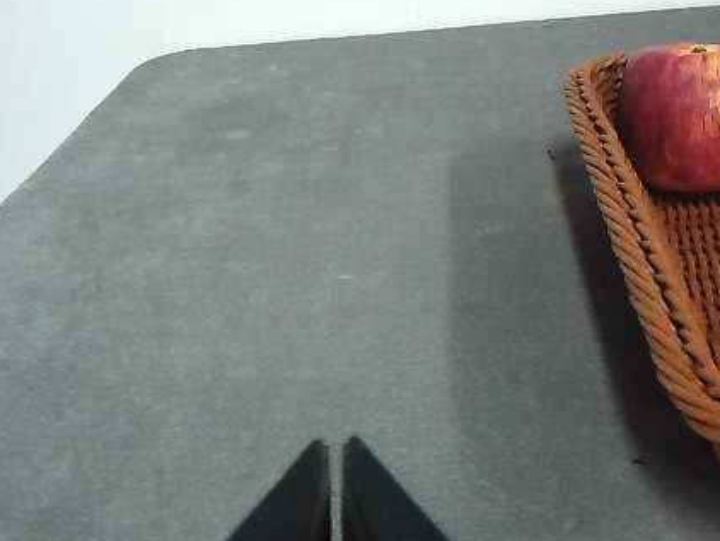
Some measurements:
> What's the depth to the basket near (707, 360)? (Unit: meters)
~0.214 m
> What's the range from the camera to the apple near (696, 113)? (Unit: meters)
~0.349 m
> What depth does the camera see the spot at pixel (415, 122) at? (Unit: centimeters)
~53.1 cm
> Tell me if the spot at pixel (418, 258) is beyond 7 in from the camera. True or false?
true
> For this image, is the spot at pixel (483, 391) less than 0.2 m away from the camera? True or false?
false
